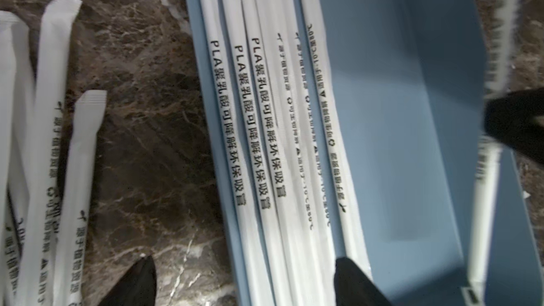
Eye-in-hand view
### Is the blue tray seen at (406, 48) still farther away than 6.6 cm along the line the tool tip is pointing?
Yes.

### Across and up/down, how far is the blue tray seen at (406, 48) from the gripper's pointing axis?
Move the gripper 0.128 m right and 0.033 m up.

